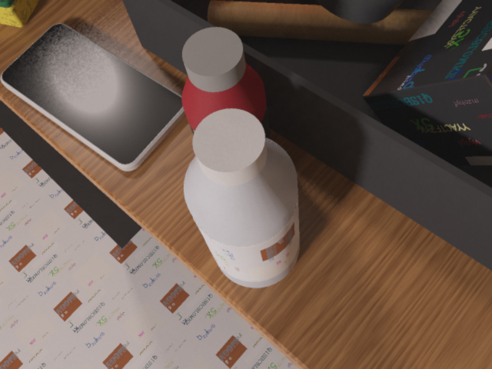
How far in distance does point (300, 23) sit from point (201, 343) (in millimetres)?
943

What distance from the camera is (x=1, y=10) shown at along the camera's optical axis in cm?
42.5

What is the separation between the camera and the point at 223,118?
8.71 inches

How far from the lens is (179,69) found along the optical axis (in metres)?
0.41

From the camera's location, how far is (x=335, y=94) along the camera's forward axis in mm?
379

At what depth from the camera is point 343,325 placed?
0.31 meters

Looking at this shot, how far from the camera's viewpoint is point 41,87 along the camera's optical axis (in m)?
0.40

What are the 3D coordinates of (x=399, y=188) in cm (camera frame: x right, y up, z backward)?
(9.2, -0.3, -31.6)

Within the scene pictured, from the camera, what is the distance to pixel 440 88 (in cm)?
27.4

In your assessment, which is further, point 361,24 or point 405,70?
point 361,24

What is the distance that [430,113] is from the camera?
296mm

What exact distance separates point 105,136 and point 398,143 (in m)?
0.21

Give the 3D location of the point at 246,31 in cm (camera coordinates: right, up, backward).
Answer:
(0.0, 11.4, -39.4)

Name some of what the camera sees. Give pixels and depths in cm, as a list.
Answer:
- bottle (244, 198): 23.0 cm

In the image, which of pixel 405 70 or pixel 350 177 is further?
pixel 350 177

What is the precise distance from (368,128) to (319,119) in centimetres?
3.8

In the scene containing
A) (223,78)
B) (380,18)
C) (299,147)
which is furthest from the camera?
(299,147)

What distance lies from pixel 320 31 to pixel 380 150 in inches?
5.02
